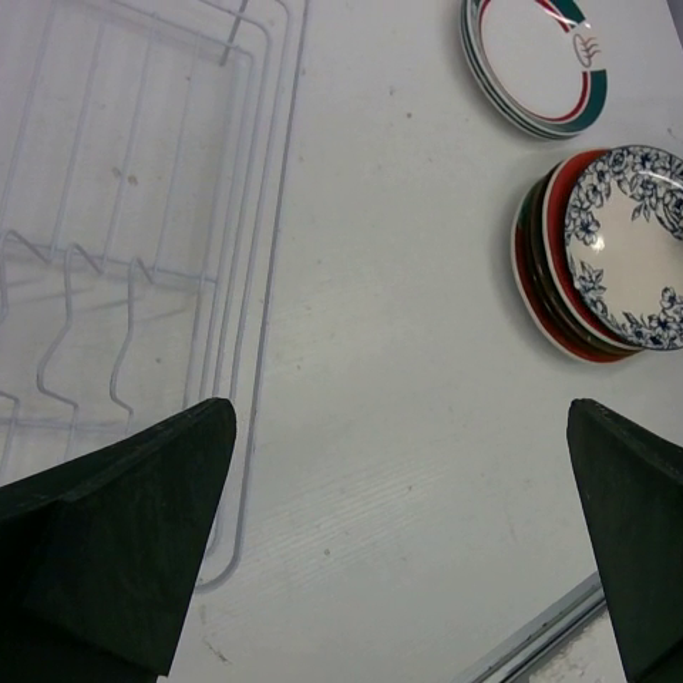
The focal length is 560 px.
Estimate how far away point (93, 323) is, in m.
0.368
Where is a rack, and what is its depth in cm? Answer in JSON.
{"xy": [127, 127], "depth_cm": 39.8}
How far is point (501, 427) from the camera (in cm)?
52.6
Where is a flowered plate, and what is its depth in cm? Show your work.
Location: (659, 288)
Edges: (620, 149), (675, 349)
Apparent size = √((675 − 620)² + (349 − 149)²) = 207 px
Actual size ≈ 21.1 cm
Distance from the camera = focal length × actual size ÷ apparent size = 560 × 21.1 ÷ 207 = 57.1 cm
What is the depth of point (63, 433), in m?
0.350
